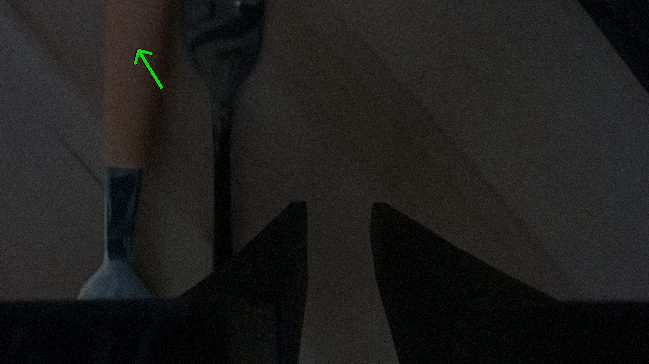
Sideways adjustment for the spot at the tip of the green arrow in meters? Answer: left: 0.054
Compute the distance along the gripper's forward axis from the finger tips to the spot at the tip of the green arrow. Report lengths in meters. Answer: 0.010
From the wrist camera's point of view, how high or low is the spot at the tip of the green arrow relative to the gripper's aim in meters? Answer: up: 0.045
